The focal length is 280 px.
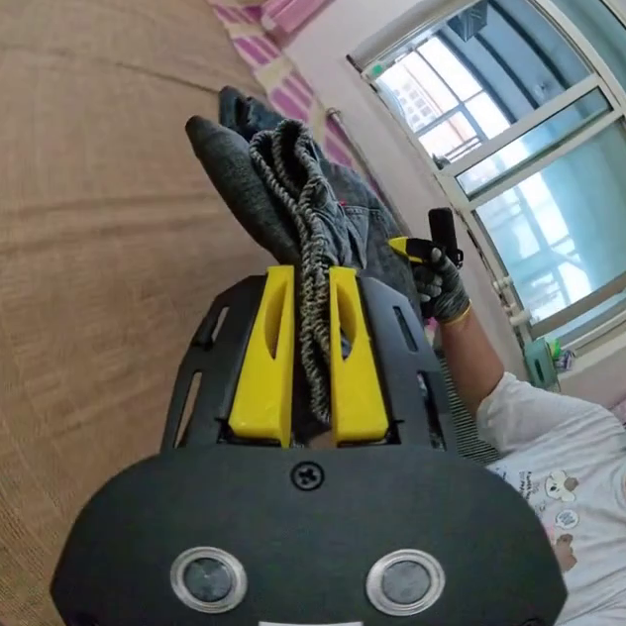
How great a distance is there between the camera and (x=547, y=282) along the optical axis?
3.577 feet

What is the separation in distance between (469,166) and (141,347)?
139.3 cm

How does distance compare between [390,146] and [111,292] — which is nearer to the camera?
[111,292]

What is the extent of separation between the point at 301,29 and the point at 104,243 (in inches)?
64.87

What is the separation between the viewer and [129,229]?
0.231 metres

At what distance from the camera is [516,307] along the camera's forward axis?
1.121 m

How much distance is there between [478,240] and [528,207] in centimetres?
32.8

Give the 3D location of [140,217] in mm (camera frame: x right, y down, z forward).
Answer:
(-180, -91, 244)

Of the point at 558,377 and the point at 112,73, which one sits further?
the point at 558,377

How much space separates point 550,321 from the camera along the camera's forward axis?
1.123 m

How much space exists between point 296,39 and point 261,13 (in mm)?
336

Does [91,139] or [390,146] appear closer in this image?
[91,139]

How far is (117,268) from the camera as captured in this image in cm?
21.3

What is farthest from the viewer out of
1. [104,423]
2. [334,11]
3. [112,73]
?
[334,11]

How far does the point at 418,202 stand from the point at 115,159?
1.148 m

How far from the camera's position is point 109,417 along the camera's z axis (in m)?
0.173

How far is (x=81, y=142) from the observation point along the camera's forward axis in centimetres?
19.8

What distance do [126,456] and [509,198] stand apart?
151.3 centimetres

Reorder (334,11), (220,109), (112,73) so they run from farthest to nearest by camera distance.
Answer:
(334,11)
(220,109)
(112,73)

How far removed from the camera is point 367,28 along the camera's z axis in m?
0.861

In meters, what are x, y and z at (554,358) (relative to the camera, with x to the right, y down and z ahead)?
(1.146, 0.272, 1.041)

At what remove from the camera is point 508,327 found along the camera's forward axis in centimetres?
112.0

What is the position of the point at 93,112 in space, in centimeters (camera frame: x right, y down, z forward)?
(-27.0, -22.3, 21.2)
